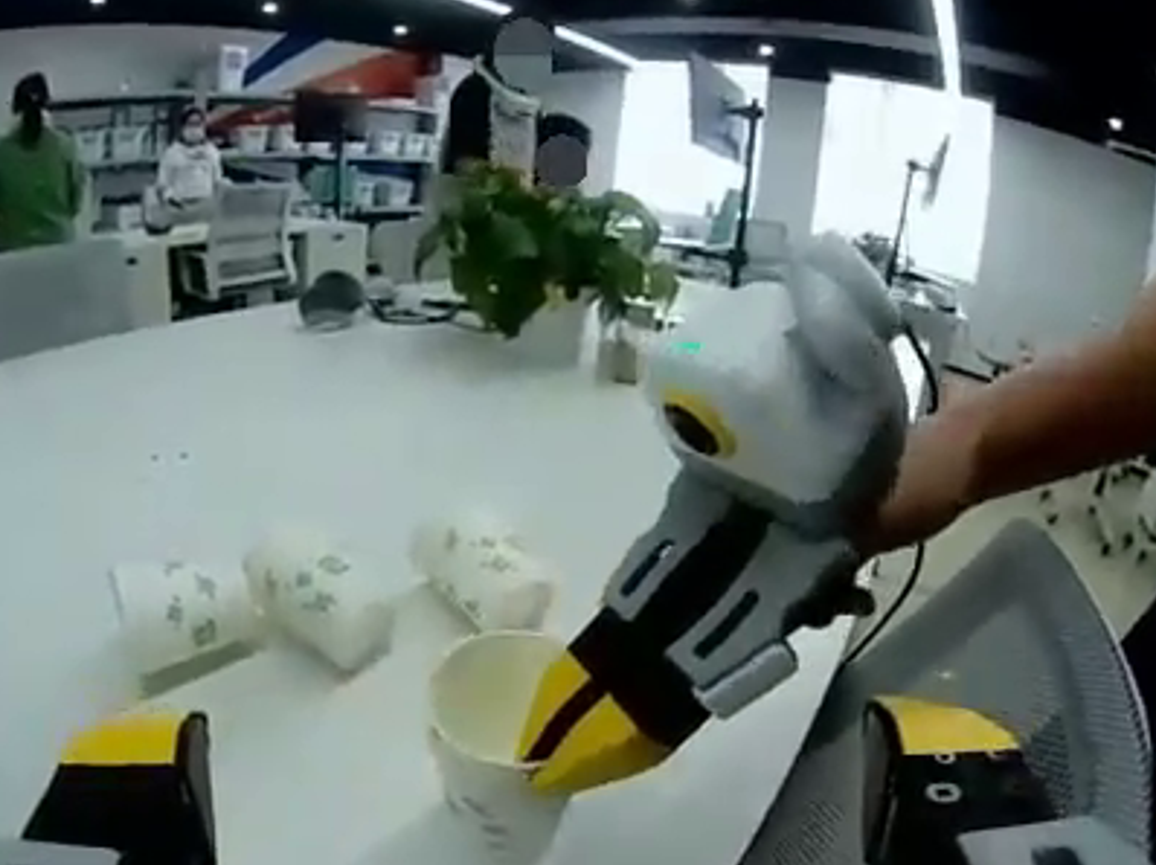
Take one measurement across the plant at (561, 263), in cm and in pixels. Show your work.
Physical size ≈ 38.2 cm
Edge pixels: (425, 234), (674, 288)
Apparent size = √((674 - 425)² + (288 - 234)²) = 255 px
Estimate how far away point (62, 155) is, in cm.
160.3
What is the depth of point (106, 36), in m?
3.29
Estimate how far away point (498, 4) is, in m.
4.16
